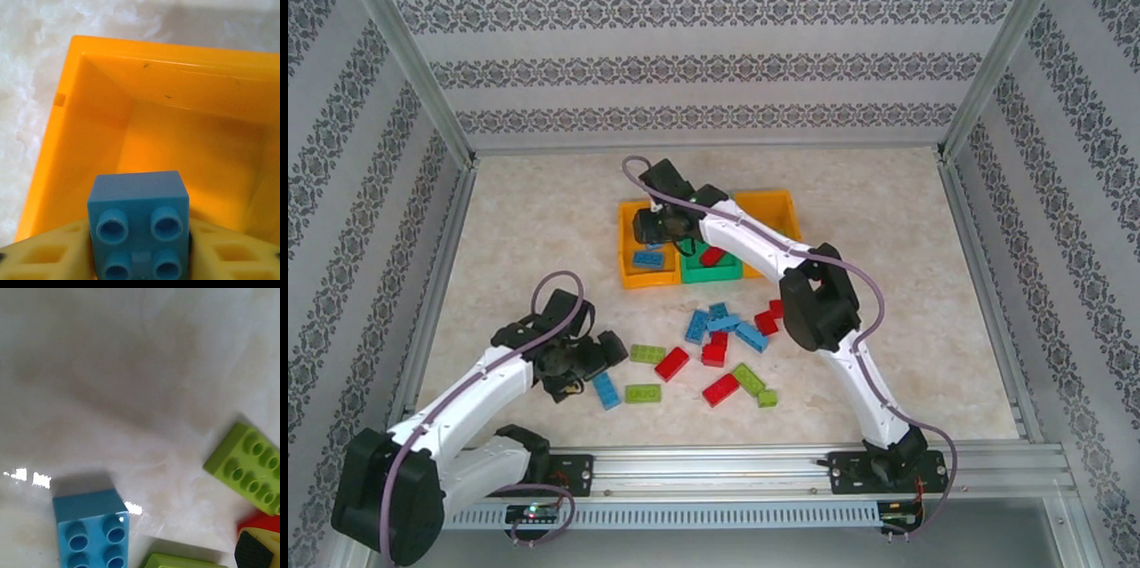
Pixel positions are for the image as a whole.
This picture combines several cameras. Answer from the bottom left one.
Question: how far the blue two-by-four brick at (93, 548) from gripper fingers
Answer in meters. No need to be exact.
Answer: It's 0.02 meters.

